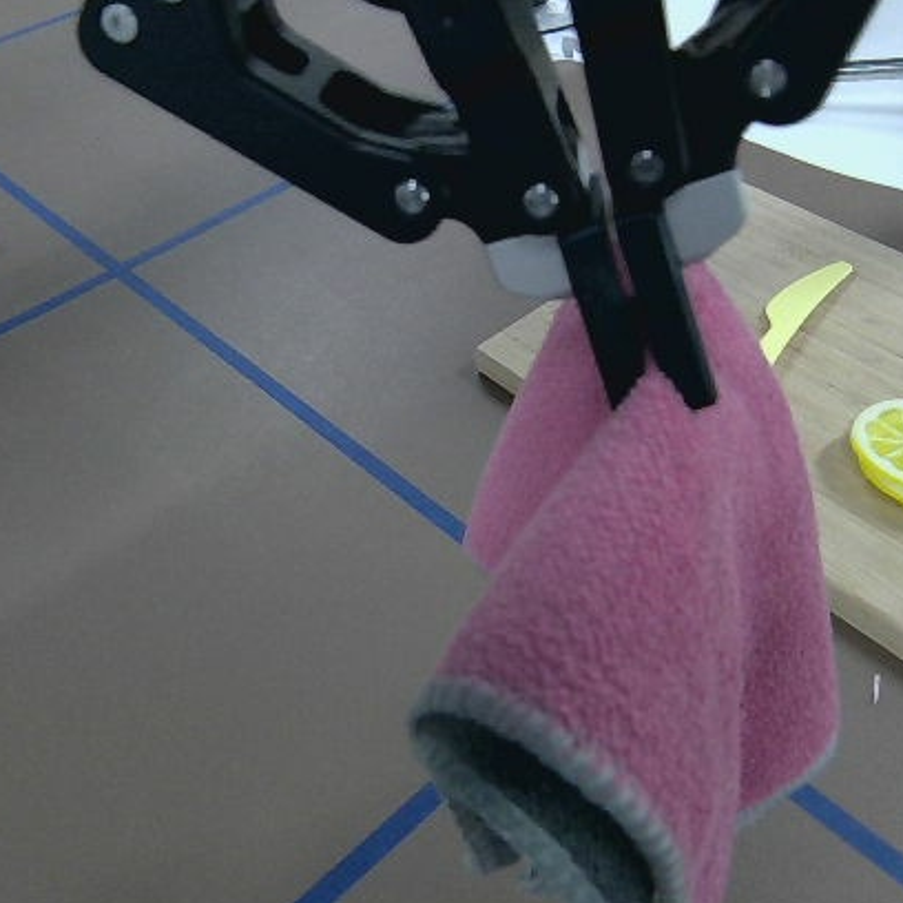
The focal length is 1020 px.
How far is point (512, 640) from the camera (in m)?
0.16
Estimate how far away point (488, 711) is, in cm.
15.3
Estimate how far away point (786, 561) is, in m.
0.21
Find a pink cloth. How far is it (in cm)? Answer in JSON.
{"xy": [645, 647], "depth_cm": 15.9}
